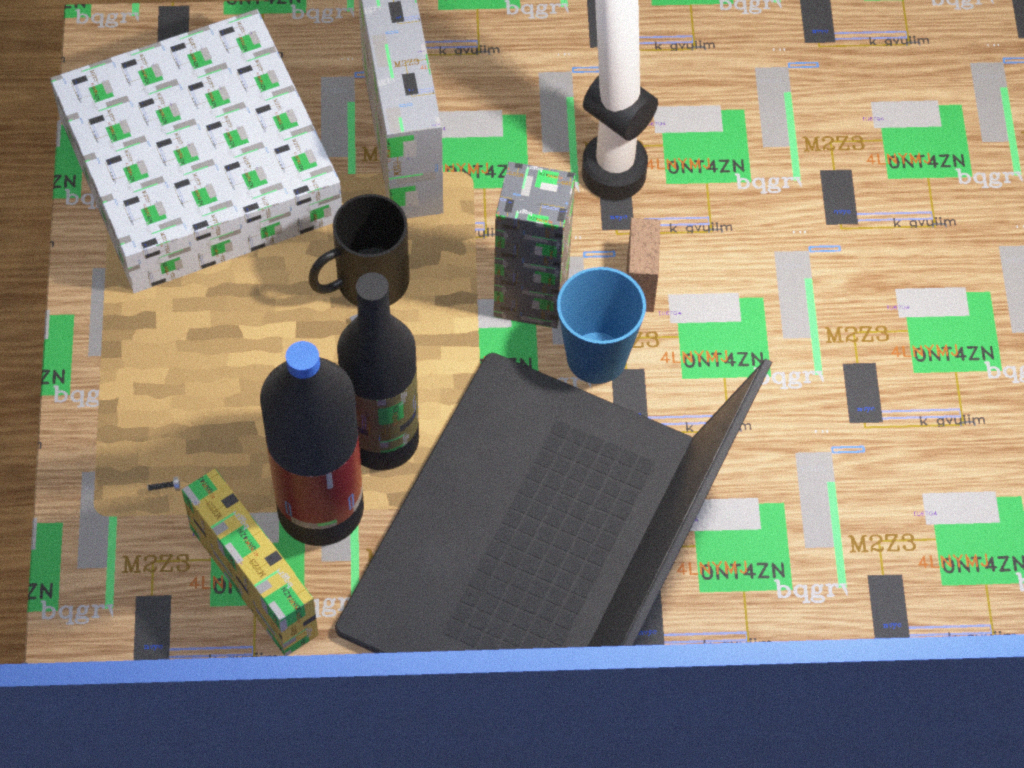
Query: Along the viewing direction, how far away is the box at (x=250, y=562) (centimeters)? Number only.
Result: 237
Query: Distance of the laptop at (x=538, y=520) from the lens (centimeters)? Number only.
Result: 248
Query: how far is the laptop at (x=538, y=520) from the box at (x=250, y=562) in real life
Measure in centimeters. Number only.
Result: 30
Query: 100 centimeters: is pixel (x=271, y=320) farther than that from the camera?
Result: Yes
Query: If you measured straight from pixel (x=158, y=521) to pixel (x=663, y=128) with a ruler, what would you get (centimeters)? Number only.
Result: 71
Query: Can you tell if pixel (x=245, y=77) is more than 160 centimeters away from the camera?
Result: Yes
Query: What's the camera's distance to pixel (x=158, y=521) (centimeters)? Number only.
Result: 249
